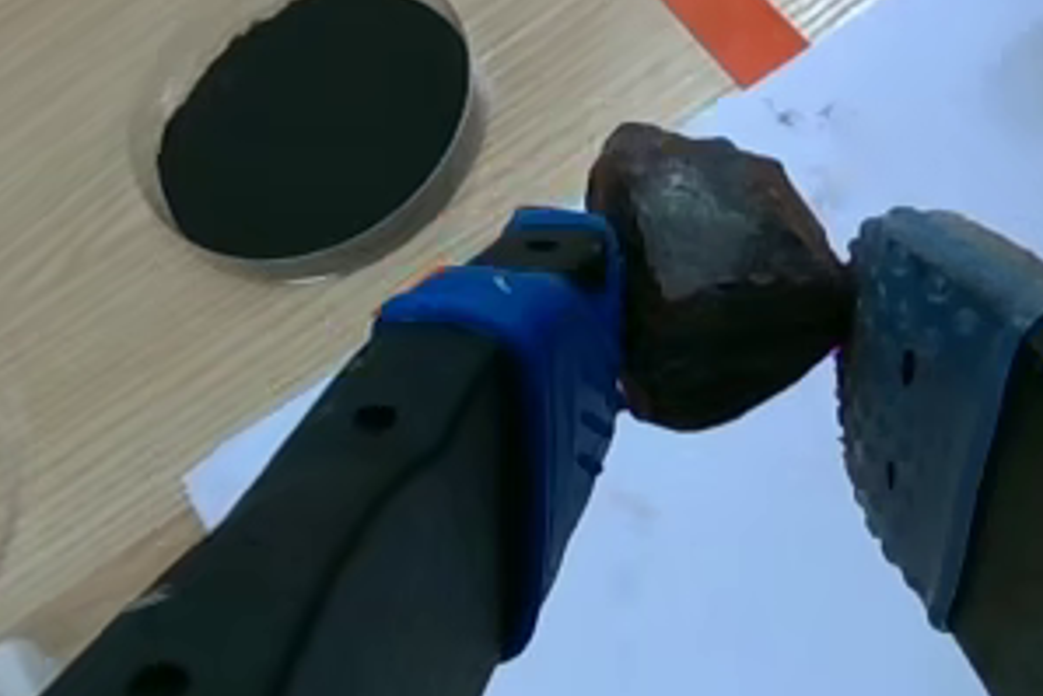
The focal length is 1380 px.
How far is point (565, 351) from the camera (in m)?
0.121
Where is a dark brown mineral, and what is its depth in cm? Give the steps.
Pixel: (708, 271)
Endpoints: (698, 137), (752, 408)
Apparent span = sqrt((752 - 698)**2 + (408 - 137)**2) = 276 px
True span ~ 2.9 cm
Depth = focal length * true span / apparent span = 1380 * 2.9 / 276 = 14.5 cm
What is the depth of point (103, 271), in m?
0.342
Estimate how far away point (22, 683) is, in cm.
28.6
